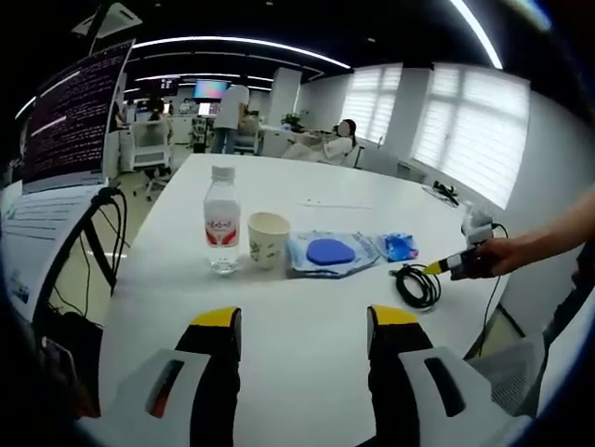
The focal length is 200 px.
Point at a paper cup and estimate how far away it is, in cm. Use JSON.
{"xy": [270, 250], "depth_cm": 31.4}
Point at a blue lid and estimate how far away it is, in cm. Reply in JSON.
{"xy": [325, 251], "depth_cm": 40.1}
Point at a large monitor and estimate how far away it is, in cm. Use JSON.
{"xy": [205, 88], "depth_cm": 231.3}
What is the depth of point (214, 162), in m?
0.832
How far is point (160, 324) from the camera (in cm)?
18.8
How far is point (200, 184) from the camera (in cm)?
58.6
